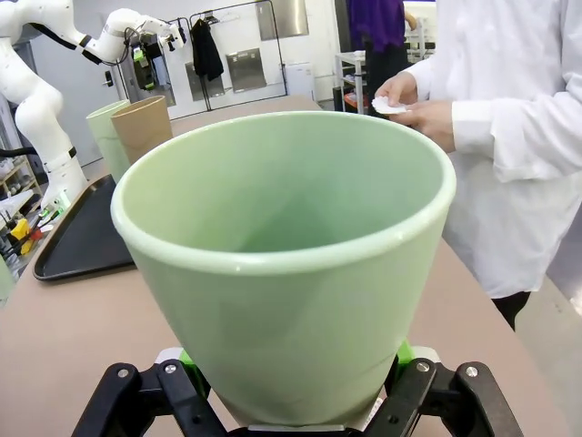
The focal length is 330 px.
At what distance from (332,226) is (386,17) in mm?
2113

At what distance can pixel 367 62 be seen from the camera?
2100 mm

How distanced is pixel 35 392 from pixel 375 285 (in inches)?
13.83

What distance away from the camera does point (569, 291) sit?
4.109 ft

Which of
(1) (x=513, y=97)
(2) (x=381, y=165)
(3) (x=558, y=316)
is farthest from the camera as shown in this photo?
(3) (x=558, y=316)

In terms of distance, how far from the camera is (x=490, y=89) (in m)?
0.41

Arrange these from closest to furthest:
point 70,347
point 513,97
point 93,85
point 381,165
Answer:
point 381,165, point 70,347, point 513,97, point 93,85

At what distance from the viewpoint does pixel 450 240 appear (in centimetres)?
58.0

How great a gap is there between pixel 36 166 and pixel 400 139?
5.26 metres

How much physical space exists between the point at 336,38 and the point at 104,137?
13.170 feet

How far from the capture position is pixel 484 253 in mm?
517

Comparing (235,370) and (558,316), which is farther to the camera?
(558,316)

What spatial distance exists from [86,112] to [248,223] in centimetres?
444.1

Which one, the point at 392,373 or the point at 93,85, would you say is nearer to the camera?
the point at 392,373

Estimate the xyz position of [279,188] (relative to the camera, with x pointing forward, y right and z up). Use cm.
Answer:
(12.3, -0.6, 1.5)

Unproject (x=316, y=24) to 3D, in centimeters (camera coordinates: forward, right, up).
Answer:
(355.8, 26.6, 252.1)

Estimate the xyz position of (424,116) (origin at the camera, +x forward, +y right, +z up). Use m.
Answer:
(0.421, 0.180, 0.155)

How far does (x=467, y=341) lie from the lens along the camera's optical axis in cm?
22.7

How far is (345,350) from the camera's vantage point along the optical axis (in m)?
0.07

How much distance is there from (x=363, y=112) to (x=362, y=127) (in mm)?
3021

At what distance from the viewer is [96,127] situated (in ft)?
1.58

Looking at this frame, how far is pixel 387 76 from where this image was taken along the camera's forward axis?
6.617 feet
